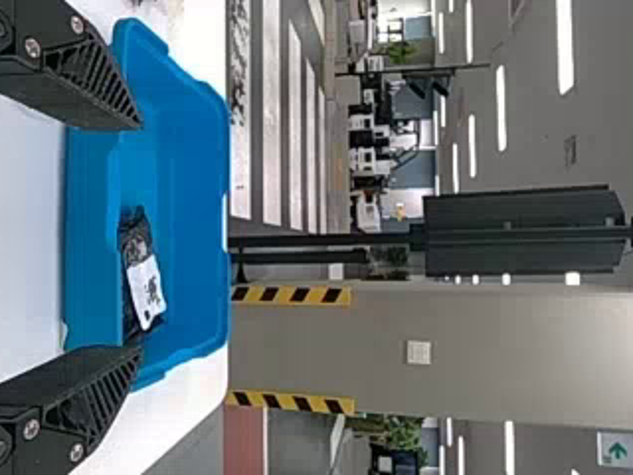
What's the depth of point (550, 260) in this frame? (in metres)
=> 1.72 m from the camera.
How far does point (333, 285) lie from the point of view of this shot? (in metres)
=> Around 2.59 m.
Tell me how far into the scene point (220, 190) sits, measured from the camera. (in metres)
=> Estimated at 0.56 m.
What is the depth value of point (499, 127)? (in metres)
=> The camera is 6.64 m from point (499, 127).
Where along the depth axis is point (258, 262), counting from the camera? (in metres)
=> Close to 2.66 m.
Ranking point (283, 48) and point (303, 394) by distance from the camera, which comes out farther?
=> point (283, 48)
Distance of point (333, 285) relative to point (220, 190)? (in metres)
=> About 2.08 m.
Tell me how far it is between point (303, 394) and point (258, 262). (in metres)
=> That's roughly 0.83 m.
